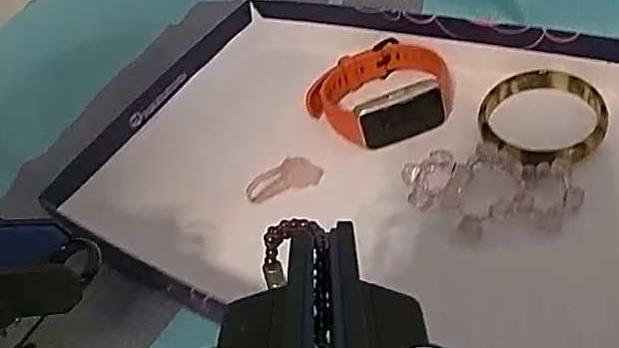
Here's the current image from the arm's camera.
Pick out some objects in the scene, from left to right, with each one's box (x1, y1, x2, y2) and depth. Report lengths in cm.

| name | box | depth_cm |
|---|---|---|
| orange smart watch | [306, 38, 452, 150] | 28.3 |
| pink crystal bracelet | [401, 143, 584, 242] | 25.0 |

